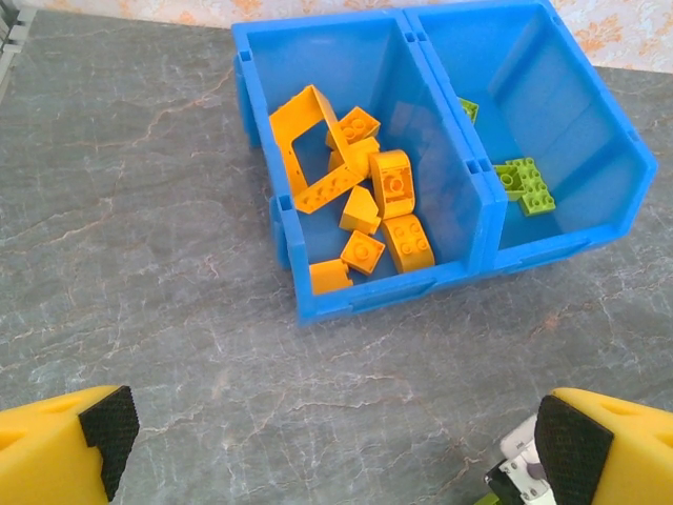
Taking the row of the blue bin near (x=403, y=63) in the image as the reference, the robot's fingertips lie below it.
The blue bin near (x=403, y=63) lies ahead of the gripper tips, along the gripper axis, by 33.1 cm.
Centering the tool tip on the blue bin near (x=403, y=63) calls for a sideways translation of 5.7 cm to the right.
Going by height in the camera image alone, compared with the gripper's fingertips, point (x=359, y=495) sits lower.
